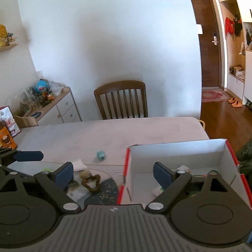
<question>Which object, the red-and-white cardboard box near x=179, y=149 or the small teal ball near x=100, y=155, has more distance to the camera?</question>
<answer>small teal ball</answer>
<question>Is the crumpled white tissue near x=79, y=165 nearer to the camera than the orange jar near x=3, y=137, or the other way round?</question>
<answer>crumpled white tissue</answer>
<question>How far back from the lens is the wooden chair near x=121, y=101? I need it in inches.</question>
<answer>51.7</answer>
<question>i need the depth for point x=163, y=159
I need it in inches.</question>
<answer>15.3</answer>
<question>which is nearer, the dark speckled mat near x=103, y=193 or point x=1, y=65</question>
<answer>dark speckled mat near x=103, y=193</answer>
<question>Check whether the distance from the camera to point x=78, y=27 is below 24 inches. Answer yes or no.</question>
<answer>No</answer>
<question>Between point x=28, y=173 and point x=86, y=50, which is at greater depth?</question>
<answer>point x=86, y=50</answer>
